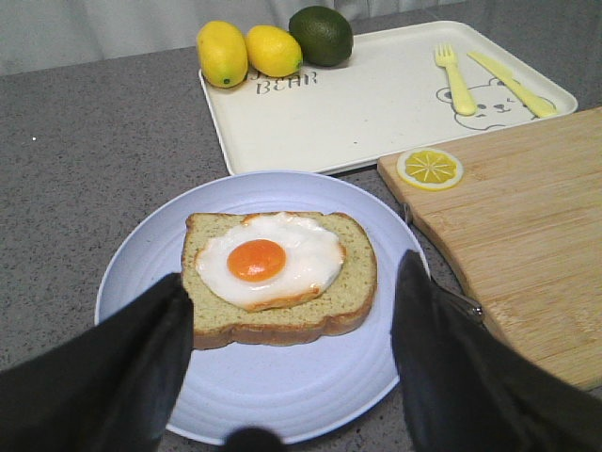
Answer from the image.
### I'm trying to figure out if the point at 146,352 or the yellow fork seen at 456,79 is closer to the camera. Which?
the point at 146,352

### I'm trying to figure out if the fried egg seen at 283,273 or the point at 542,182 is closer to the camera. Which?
the fried egg seen at 283,273

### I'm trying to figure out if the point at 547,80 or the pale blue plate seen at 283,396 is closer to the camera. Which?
the pale blue plate seen at 283,396

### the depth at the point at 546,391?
7.1 cm

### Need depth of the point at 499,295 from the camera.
31.5 cm

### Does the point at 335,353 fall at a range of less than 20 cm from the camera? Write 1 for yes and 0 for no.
0

